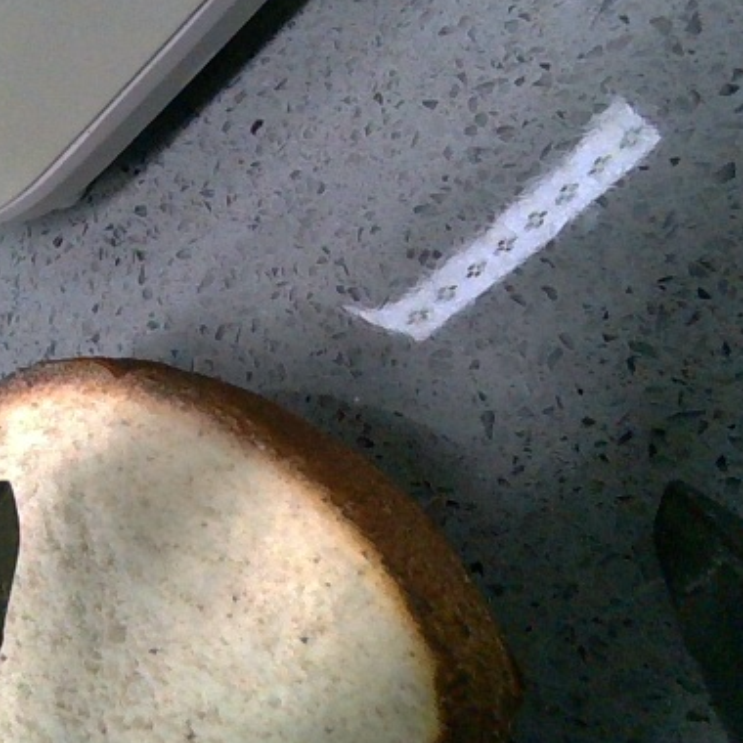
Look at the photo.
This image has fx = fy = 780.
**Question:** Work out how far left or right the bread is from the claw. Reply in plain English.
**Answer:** It comes to 10 millimetres to the left.

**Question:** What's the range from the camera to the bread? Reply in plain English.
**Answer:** I'd say 95 millimetres.

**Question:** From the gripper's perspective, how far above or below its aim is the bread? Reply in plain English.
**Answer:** Around 8 millimetres down, I think.

